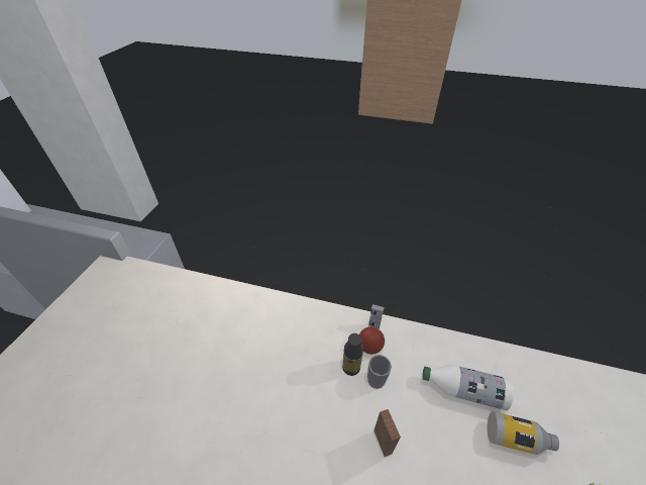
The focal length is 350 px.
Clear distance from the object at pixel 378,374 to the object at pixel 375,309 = 4.4 inches
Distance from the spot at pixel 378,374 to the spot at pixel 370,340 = 3.7 inches
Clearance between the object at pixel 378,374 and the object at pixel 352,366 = 0.8 inches
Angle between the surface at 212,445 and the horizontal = 0°
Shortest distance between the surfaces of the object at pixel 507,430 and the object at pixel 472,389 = 0.6 inches
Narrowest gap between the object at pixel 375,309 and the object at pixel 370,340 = 0.8 inches
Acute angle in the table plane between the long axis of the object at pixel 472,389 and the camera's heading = 75°
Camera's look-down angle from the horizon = 44°
